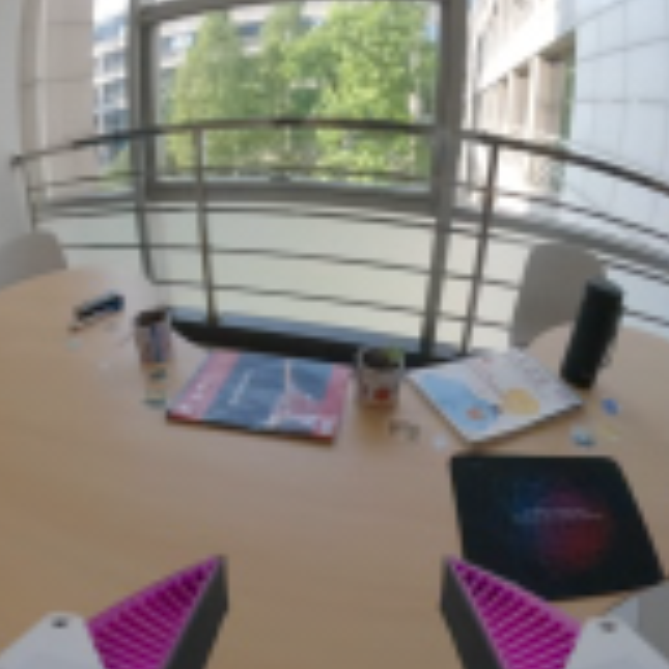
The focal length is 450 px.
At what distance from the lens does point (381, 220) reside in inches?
77.03

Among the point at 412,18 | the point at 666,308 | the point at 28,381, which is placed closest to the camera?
the point at 28,381

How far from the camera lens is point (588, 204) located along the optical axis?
1662 millimetres

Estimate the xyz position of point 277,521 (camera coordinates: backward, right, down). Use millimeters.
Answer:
(-527, -71, 229)

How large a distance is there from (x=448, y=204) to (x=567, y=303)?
692 millimetres

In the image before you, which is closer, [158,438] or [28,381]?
[158,438]

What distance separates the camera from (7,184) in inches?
78.71

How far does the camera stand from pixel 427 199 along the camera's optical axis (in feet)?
6.246

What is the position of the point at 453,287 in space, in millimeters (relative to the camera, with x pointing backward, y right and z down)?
(-2012, 538, -222)

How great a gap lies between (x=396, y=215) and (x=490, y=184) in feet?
1.453

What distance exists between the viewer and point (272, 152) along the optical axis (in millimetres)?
1921

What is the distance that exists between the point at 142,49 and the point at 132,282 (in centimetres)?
150.3

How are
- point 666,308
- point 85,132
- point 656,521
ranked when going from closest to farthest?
point 656,521, point 666,308, point 85,132

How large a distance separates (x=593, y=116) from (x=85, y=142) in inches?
97.88

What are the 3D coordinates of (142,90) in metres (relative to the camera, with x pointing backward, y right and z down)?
(-1.899, -0.949, -1.271)

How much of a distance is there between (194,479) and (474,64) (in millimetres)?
1857

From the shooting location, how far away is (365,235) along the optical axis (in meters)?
2.014

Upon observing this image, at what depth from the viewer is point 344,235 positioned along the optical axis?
2.034 meters

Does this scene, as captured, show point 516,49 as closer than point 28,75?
Yes

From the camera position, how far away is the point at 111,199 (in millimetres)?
2226

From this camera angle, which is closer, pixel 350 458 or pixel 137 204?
pixel 350 458

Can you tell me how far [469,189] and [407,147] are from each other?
31.2 centimetres

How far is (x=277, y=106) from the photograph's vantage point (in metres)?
1.807
